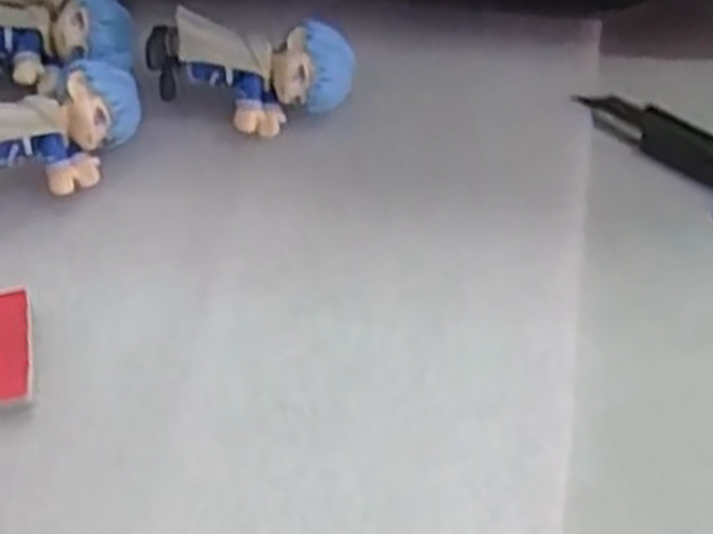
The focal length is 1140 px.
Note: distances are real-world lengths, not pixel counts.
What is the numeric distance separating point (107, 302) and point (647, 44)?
200mm

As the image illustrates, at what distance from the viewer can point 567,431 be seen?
0.296 meters

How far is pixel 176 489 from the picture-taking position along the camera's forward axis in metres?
0.293

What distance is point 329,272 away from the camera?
1.085 feet

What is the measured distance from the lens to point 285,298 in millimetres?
327

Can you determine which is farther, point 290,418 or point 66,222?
point 66,222

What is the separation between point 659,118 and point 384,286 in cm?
10.8

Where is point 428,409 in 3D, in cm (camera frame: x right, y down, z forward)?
(1.9, 3.8, 30.2)

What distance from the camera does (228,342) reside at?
320mm

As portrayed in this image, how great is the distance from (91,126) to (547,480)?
0.173 metres

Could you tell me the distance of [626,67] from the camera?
1.261 ft

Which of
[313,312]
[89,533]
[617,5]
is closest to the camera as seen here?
[89,533]

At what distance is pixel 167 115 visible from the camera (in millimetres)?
376

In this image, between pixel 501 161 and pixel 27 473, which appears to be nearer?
pixel 27 473

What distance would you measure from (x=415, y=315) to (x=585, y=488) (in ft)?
0.223

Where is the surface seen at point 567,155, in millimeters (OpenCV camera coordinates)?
(67, -35, 358)

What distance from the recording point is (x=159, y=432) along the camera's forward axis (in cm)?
30.5

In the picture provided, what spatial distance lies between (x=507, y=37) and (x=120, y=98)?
5.16 inches

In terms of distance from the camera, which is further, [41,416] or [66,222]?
[66,222]

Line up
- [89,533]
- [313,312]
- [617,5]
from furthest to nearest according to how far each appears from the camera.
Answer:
[617,5] → [313,312] → [89,533]

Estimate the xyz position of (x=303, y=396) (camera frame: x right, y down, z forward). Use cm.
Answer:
(-1.4, 3.5, 30.8)

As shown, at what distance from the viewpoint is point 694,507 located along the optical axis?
0.935 ft

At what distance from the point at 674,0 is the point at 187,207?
175mm
